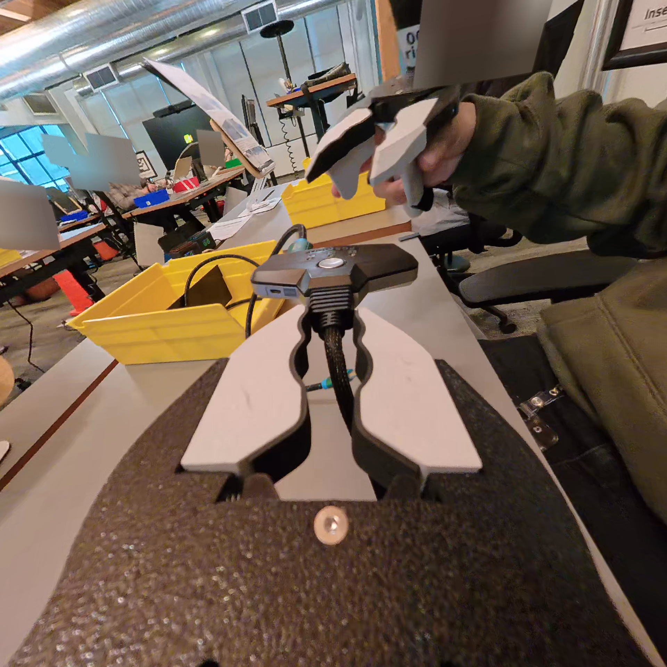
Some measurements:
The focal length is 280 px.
How much farther than the point at (618,574) is the point at (168,380) from the camera? 24.6 centimetres.
Need depth of the black HDMI switch near (335,269) from the camera. 15.9 centimetres.
Please report the distance between the lens and the point at (387,435). 6.9 centimetres.
Could you estimate how far the point at (275,26) is from the camera? 292.1 centimetres.
